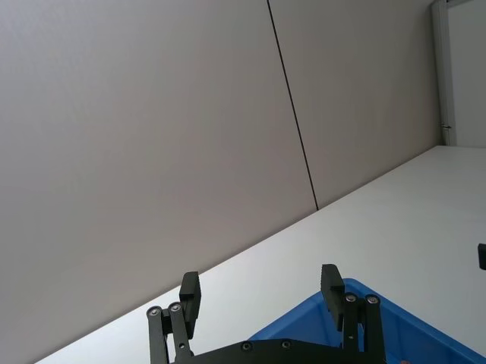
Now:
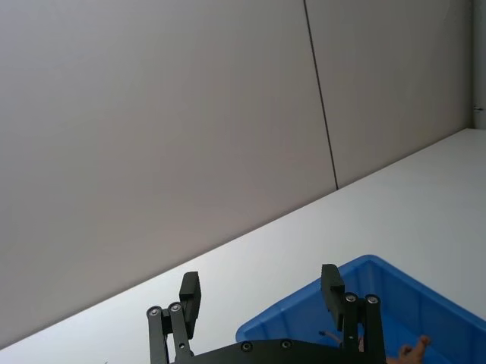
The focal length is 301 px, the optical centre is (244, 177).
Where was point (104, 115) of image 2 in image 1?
[78, 145]
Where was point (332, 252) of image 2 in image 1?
[314, 275]
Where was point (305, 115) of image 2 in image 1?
[282, 138]
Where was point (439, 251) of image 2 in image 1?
[417, 269]
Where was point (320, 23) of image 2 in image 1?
[292, 50]
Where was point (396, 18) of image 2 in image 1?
[365, 44]
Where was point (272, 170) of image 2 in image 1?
[251, 193]
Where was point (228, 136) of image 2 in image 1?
[206, 162]
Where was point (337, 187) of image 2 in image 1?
[317, 207]
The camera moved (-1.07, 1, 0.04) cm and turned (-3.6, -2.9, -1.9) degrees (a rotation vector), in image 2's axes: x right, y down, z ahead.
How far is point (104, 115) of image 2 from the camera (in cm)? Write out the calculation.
Same point in image 1: (78, 145)
Lens distortion: small
With the camera's turn undone = (78, 145) rotated by (3.6, 2.9, 1.9) degrees = (97, 122)
Parallax in x = 97 − 104 = -7 px, too small to triangulate
Estimated depth ≈ 42.8 cm
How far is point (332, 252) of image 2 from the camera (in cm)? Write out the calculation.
Same point in image 1: (314, 275)
Lens distortion: small
With the camera's turn undone = (314, 275) rotated by (3.6, 2.9, 1.9) degrees = (326, 258)
Parallax in x = 326 − 332 = -6 px, too small to triangulate
Estimated depth ≈ 46.7 cm
